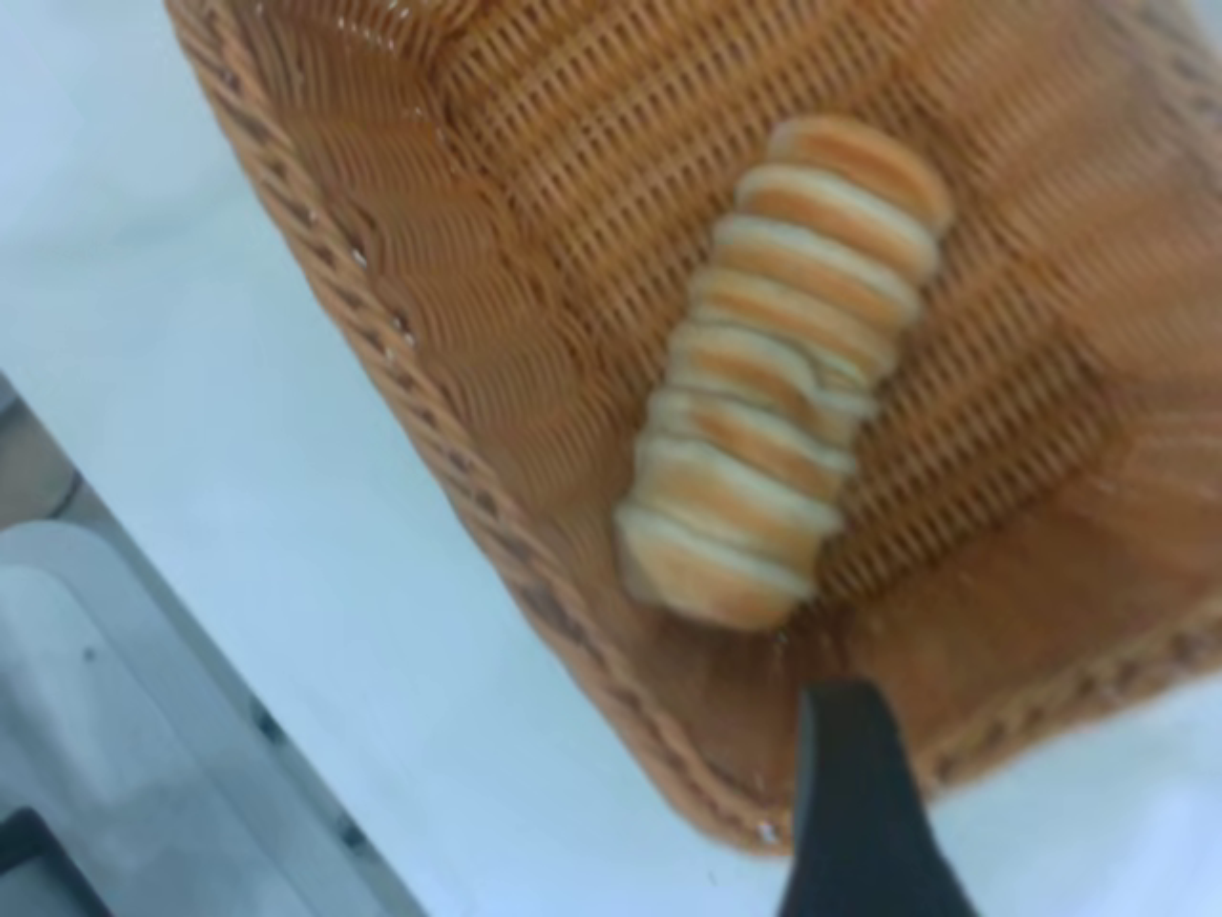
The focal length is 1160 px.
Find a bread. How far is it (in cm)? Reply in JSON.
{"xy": [804, 300], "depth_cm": 30.8}
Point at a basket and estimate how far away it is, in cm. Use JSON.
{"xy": [493, 182], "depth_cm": 36.1}
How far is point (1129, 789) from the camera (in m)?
0.359
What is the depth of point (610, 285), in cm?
36.1
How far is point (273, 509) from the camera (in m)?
0.391
